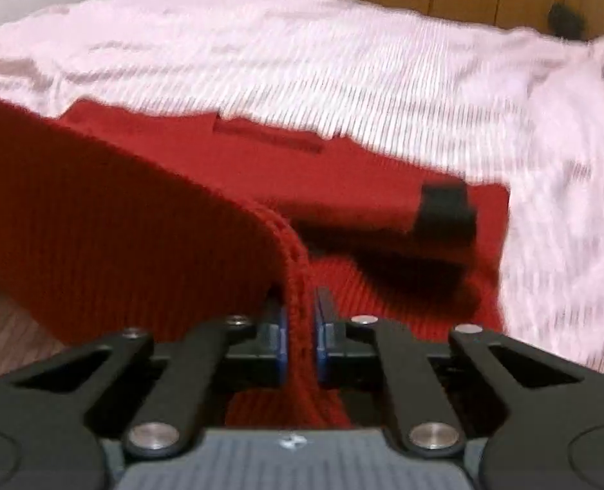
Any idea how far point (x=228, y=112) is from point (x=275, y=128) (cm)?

7.3

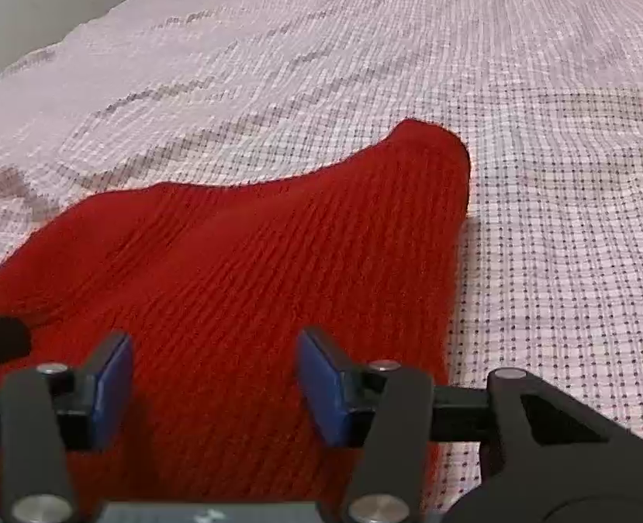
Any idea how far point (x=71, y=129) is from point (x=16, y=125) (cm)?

13.2

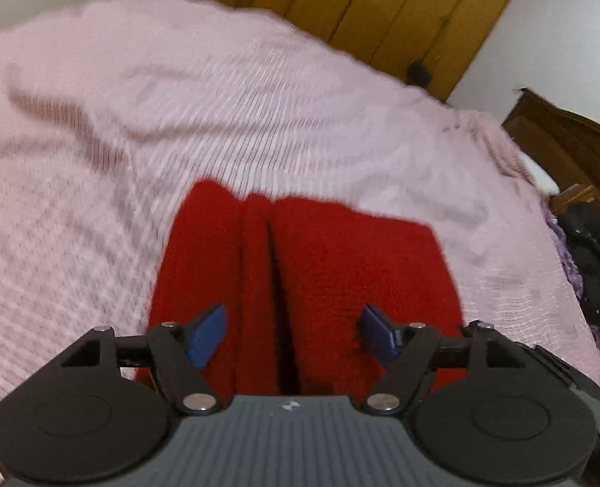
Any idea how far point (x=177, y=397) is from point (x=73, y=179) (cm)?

24.2

